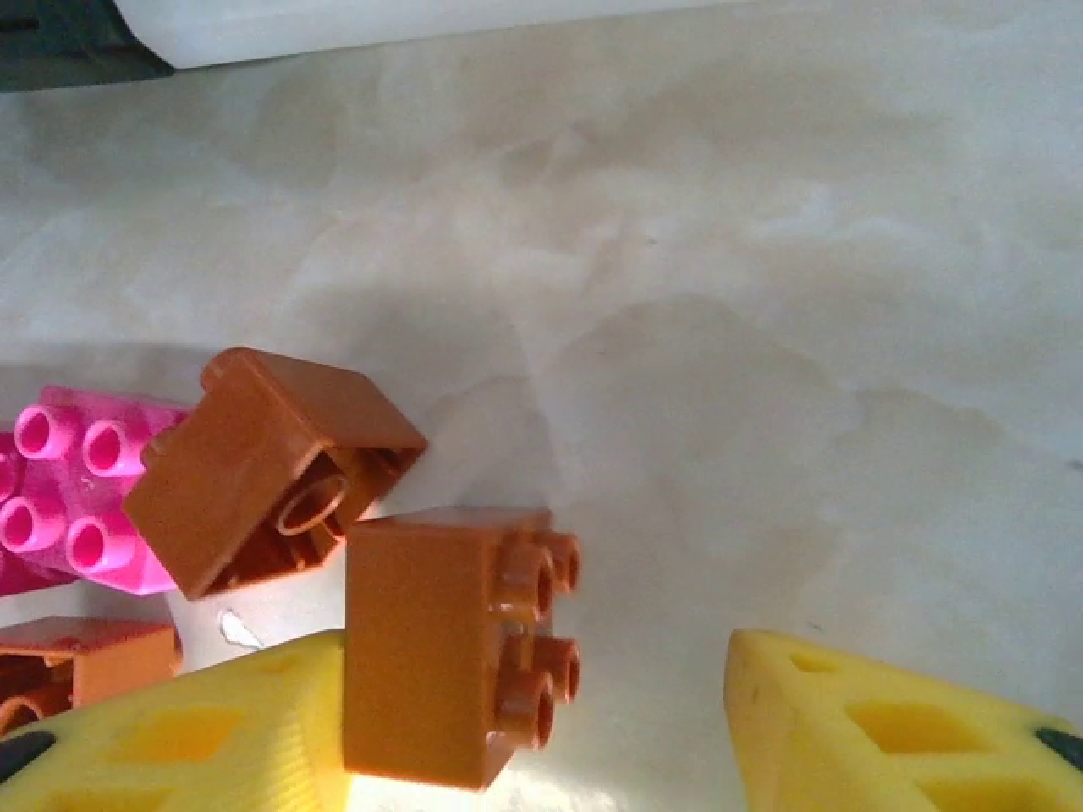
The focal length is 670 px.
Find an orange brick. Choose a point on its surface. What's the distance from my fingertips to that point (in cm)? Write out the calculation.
Where the fingertips would meet: pixel (546, 664), depth ~ 9.3 cm
Orange brick: pixel (440, 653), depth ~ 8.0 cm
Ahead = object depth - fingertip depth = 8.0 - 9.3 = -1.3 cm
Right of the fingertips ~ -1.3 cm
Down from the fingertips ~ -0.6 cm
Total distance = sqrt(ahead**2 + right**2 + down**2) = sqrt((-1.3)**2 + (-1.3)**2 + (-0.6)**2) = 1.9 cm
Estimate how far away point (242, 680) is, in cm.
7.4
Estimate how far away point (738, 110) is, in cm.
10.5
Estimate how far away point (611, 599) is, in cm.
10.6
